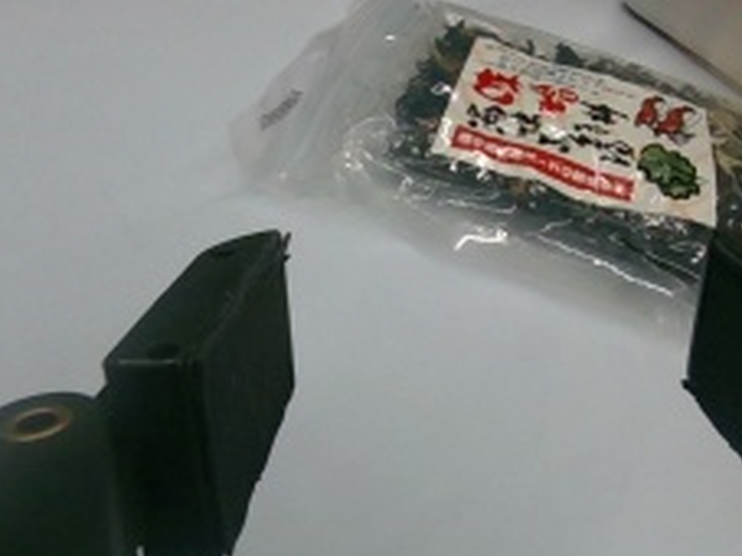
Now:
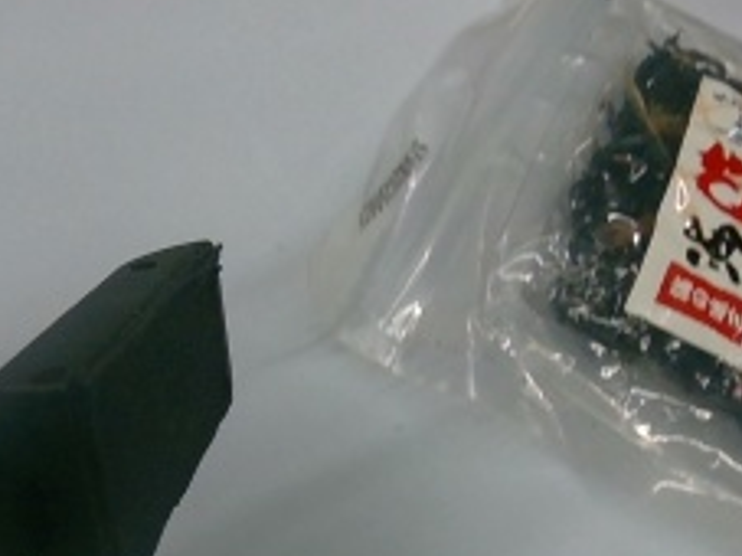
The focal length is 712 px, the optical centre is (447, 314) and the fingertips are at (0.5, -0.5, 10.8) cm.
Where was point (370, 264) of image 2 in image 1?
[271, 147]
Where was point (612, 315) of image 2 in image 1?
[425, 157]
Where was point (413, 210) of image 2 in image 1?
[296, 123]
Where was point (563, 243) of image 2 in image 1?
[391, 126]
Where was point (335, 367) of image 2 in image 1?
[256, 200]
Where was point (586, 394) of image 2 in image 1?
[414, 198]
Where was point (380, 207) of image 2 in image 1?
[274, 120]
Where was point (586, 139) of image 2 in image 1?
[404, 75]
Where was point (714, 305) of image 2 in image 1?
[487, 145]
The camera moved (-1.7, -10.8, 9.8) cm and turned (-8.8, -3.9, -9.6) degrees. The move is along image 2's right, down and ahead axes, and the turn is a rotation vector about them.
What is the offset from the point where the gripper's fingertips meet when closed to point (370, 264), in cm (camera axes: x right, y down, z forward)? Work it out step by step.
In image 1: (271, 147)
Lens distortion: small
Without the rotation = (271, 147) rotated by (8.8, 3.9, 9.6) degrees = (354, 5)
Shift in y = 5 - 264 = -259 px
Pixels from centre = 5 - 314 = -309 px
Depth = (focal length · move down - pixels from centre · move ahead) / shift = (712 · (-10.8) - (-309) · 9.8) / (-259) = (-7689.6 - (-3028.2)) / (-259) = -4661.4 / (-259) = 18.0 cm
Right of the camera = (x - centre x) · depth / focal length = (370 - 447) · 18.0 / 712 = -1.9 cm
Down from the camera = (y - centre y) · depth / focal length = (264 - 314) · 18.0 / 712 = -1.3 cm
From the fingertips = (right, down, depth) - fingertips = (-1.9, -1.3, 18.0) - (0.5, -0.5, 10.8) = (-2.4, -0.8, 7.2) cm
Would closing now pinch that exact spot? no
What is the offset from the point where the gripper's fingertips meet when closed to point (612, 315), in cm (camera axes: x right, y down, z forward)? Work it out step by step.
In image 1: (425, 157)
Lens distortion: small
Without the rotation = (425, 157) rotated by (8.8, 3.9, 9.6) degrees = (511, 40)
Shift in y = 40 - 315 = -275 px
Pixels from centre = 40 - 314 = -274 px
Depth = (focal length · move down - pixels from centre · move ahead) / shift = (712 · (-10.8) - (-274) · 9.8) / (-275) = (-7689.6 - (-2685.2)) / (-275) = -5004.4 / (-275) = 18.2 cm
Right of the camera = (x - centre x) · depth / focal length = (612 - 447) · 18.2 / 712 = 4.2 cm
Down from the camera = (y - centre y) · depth / focal length = (315 - 314) · 18.2 / 712 = 0.0 cm
From the fingertips = (right, down, depth) - fingertips = (4.2, 0.0, 18.2) - (0.5, -0.5, 10.8) = (3.7, 0.5, 7.4) cm
Would closing now pinch that exact spot? no
